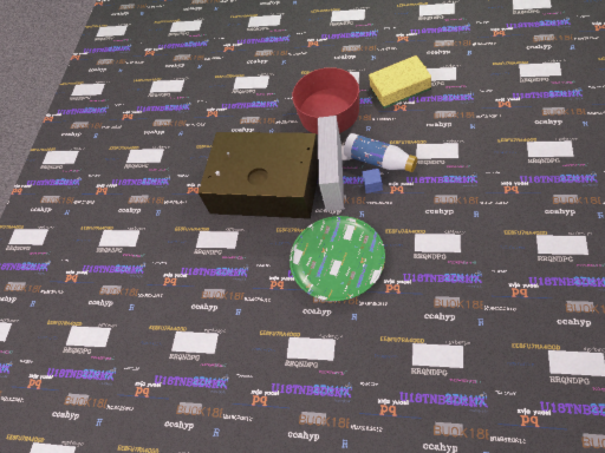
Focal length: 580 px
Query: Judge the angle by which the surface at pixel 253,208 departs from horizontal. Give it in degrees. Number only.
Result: 90
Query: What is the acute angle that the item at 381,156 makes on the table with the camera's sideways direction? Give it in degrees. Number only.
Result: 28
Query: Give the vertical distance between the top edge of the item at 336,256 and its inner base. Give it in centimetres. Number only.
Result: 1
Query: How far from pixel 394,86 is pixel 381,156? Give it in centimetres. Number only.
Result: 18
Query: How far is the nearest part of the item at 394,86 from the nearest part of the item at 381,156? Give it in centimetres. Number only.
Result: 10
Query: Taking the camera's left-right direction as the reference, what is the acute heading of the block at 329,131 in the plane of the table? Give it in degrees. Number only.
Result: 90
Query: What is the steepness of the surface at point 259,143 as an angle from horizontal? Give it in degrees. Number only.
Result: 0
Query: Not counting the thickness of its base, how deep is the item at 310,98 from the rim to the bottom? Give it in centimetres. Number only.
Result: 5
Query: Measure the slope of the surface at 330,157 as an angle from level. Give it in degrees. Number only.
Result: 0
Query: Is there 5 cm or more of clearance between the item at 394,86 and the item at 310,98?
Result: No
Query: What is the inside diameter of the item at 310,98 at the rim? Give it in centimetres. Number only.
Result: 13
